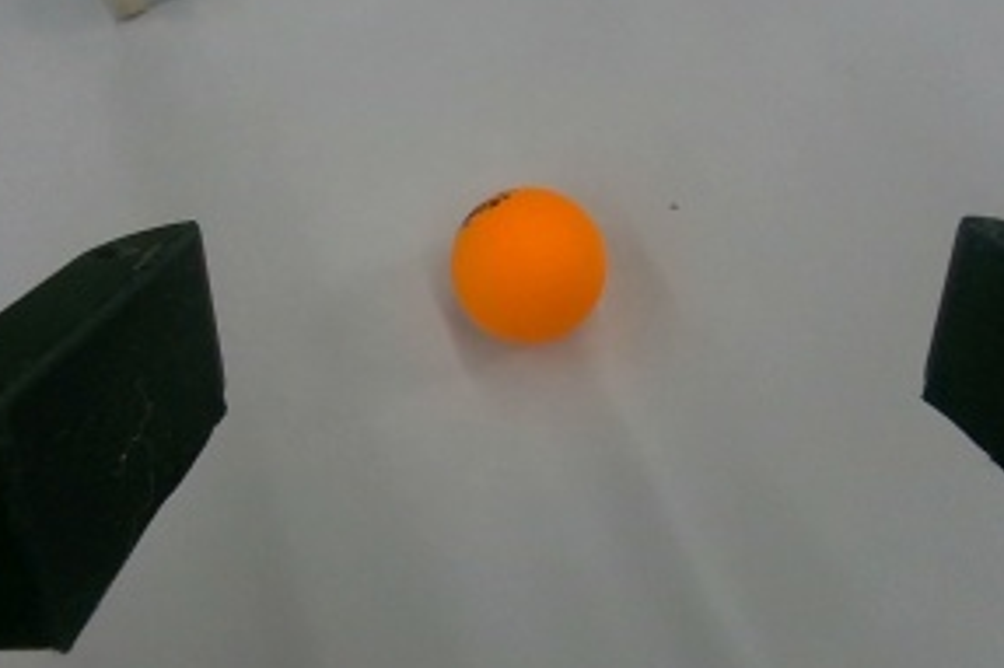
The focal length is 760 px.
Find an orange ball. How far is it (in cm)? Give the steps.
Pixel: (529, 264)
Edges: (453, 265), (603, 265)
Span in the image = 603 - 453 = 150 px
True span ~ 3.7 cm
Depth = focal length * true span / span in the image = 760 * 3.7 / 150 = 18.7 cm
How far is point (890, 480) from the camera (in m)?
0.189
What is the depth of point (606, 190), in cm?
22.6
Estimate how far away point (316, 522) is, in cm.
19.2
